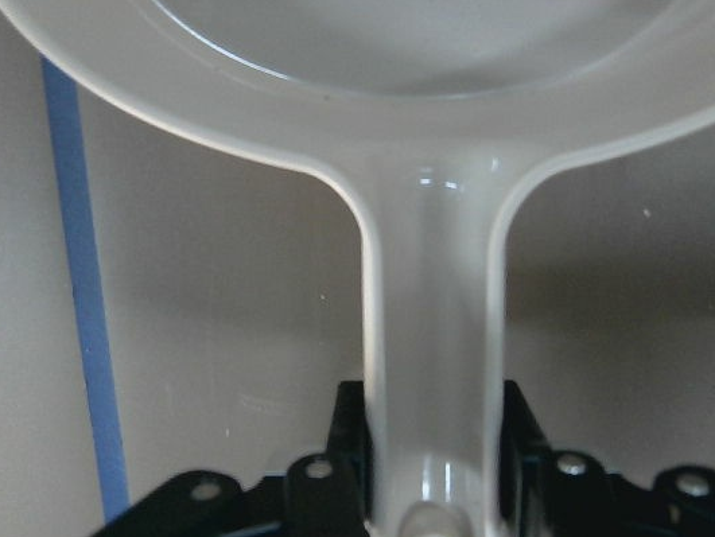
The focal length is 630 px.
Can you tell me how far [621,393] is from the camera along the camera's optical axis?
0.660ft

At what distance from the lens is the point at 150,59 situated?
16.7 centimetres

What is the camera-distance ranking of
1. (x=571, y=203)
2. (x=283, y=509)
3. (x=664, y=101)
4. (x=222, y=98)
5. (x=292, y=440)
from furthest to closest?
(x=292, y=440)
(x=571, y=203)
(x=222, y=98)
(x=664, y=101)
(x=283, y=509)

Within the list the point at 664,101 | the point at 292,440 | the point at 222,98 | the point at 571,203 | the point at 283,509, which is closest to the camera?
the point at 283,509

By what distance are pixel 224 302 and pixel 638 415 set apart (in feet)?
0.458

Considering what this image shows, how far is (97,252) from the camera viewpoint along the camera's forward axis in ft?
0.662

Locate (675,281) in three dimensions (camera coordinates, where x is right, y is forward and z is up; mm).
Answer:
(99, 192, -4)

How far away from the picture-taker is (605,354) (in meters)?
0.199

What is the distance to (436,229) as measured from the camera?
0.143 meters

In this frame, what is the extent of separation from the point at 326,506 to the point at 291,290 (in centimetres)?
10.9

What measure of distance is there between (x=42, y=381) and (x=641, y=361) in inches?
7.72

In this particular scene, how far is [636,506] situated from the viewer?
0.332 feet

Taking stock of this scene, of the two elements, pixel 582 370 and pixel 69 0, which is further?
pixel 582 370

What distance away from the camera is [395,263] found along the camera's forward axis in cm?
14.2

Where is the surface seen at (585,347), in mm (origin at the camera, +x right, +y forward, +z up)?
(73, 198, -25)

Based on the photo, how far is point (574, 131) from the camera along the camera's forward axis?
0.468 ft

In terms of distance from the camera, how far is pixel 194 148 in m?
0.193

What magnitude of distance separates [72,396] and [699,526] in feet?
0.622

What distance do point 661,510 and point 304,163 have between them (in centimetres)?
10.0

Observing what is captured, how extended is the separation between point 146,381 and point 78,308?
0.104 ft

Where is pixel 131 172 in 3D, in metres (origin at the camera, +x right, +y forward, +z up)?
(-0.069, 0.195, 0.029)

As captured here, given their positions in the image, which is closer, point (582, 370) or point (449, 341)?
point (449, 341)
